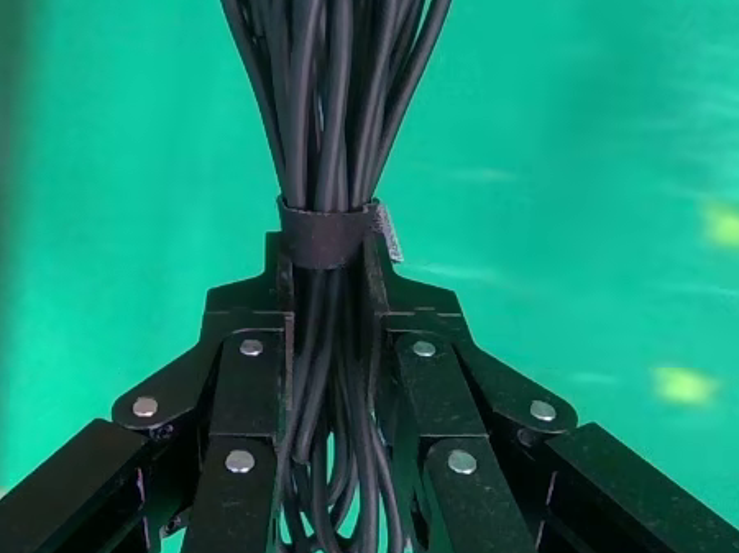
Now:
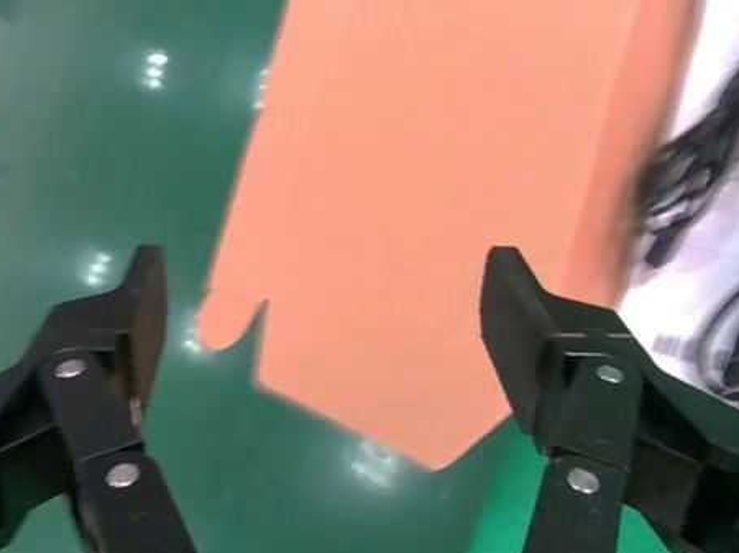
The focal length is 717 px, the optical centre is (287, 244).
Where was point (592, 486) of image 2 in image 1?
on the gripper
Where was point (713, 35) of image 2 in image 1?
out of view
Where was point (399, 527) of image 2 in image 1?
out of view
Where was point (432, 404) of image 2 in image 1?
out of view
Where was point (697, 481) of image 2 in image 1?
on the gripper
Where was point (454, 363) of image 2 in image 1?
out of view
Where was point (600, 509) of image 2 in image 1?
on the gripper
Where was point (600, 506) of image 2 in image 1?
on the gripper
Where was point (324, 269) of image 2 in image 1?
out of view
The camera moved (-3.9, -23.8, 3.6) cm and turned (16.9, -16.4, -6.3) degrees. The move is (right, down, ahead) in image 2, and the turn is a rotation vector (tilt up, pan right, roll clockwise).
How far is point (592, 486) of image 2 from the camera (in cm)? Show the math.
Match in image 1: it moves with the camera, so can't triangulate
Depth ~ 9.1 cm
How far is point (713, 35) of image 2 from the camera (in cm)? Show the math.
Match in image 1: out of view, so can't triangulate
Depth ~ 28.3 cm
